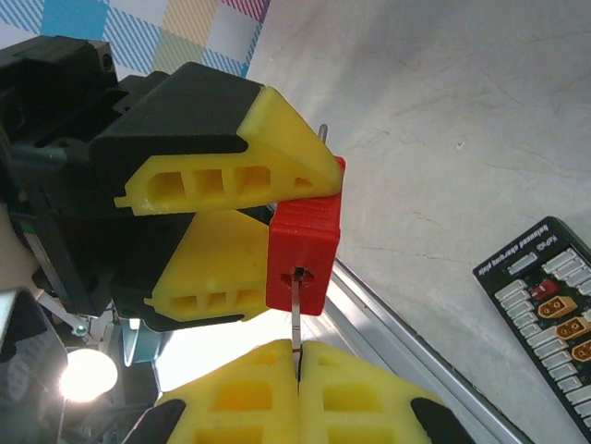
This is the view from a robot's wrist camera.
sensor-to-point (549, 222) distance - 9.3 inches
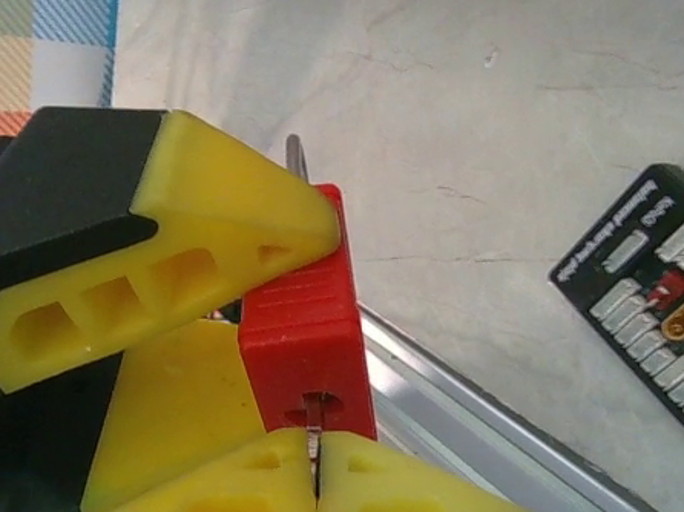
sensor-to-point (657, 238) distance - 9.3 inches
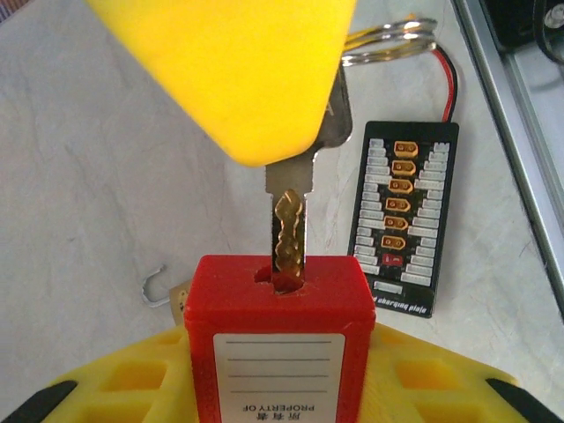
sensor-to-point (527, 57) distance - 9.7 inches
